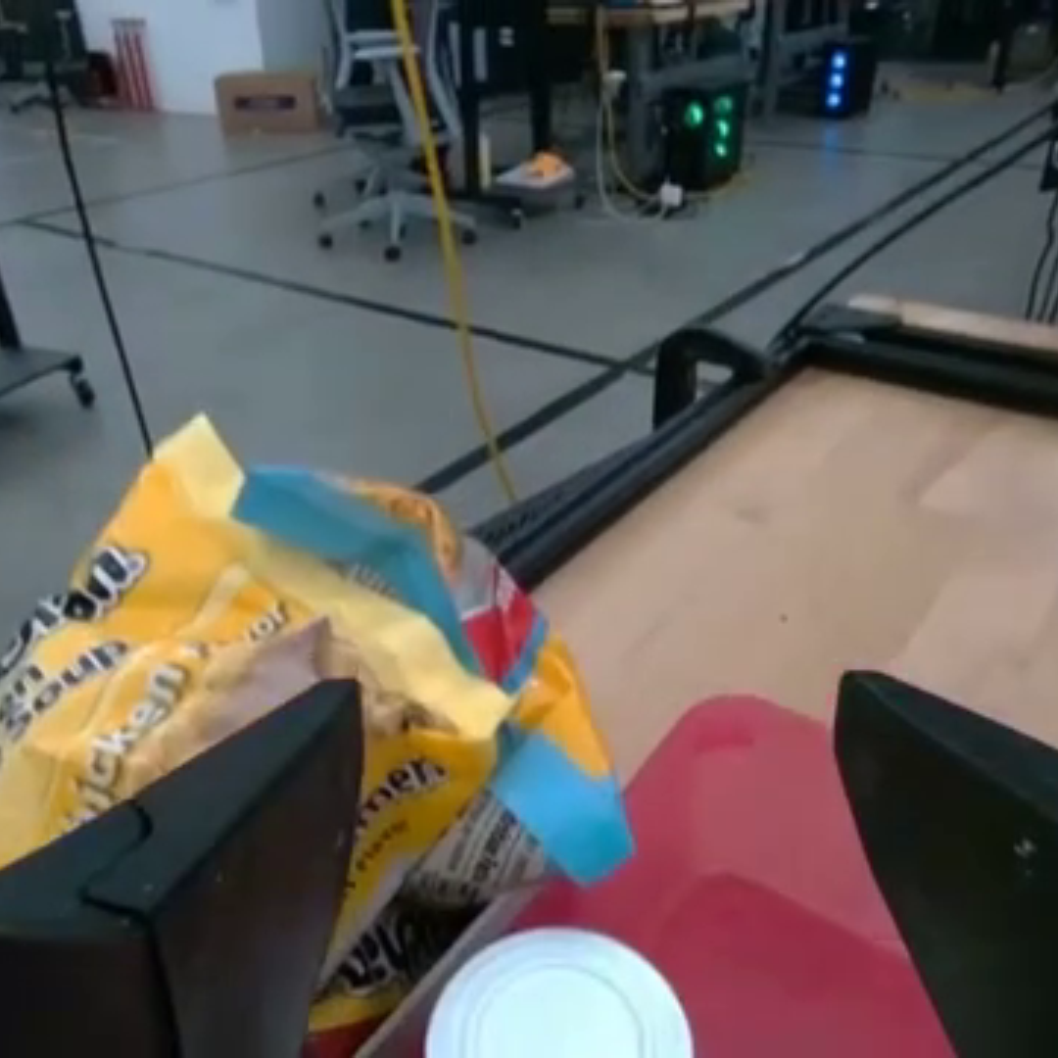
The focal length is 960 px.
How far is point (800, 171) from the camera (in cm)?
504.2
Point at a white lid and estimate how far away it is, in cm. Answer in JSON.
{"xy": [559, 994], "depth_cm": 15.9}
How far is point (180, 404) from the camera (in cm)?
279.7
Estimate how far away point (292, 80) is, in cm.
597.5
